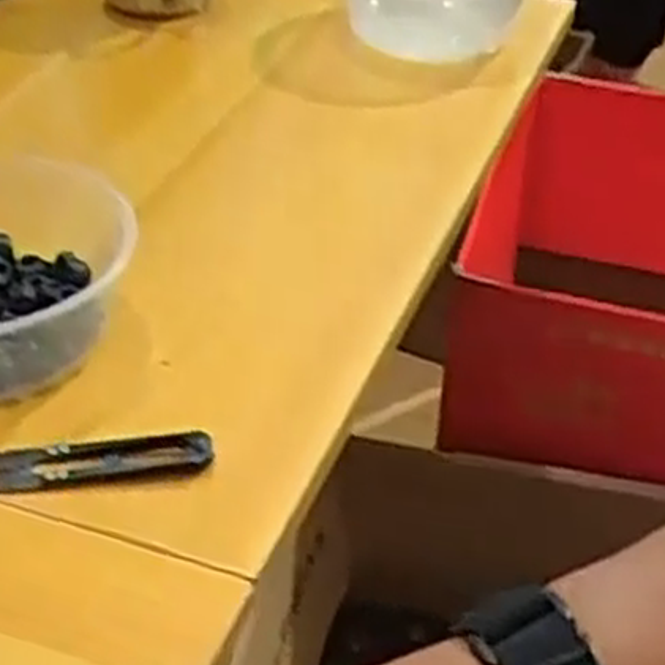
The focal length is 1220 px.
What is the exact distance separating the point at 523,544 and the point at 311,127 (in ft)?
1.178

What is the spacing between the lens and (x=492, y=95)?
0.791 meters

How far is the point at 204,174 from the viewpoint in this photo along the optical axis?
0.819 metres

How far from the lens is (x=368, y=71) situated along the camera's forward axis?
762 millimetres

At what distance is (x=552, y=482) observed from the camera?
35.84 inches

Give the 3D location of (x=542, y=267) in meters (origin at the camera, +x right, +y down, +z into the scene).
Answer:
(0.207, -0.064, 1.200)

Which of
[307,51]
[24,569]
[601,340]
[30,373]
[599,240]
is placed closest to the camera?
[24,569]

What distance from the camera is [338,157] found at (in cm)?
79.6

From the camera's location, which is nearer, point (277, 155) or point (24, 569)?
point (24, 569)

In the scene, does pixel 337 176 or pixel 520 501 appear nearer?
pixel 337 176

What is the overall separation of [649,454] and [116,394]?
1.594 feet

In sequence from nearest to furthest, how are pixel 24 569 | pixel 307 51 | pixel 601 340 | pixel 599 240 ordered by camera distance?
1. pixel 24 569
2. pixel 307 51
3. pixel 601 340
4. pixel 599 240

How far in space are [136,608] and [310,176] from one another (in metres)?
0.425

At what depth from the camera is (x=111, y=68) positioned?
80.3 centimetres

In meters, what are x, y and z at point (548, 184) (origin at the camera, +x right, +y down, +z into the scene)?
(0.200, -0.137, 1.131)

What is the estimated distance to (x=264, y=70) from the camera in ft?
2.541

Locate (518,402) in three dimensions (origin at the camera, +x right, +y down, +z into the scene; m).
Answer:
(0.138, 0.051, 0.899)

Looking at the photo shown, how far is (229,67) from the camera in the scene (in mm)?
782

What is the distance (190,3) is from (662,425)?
44.8 cm

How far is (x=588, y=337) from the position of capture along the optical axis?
85.0 centimetres

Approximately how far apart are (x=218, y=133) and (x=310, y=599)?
1.189ft

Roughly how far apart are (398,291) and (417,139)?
12.7 cm

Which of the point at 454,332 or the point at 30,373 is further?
the point at 454,332
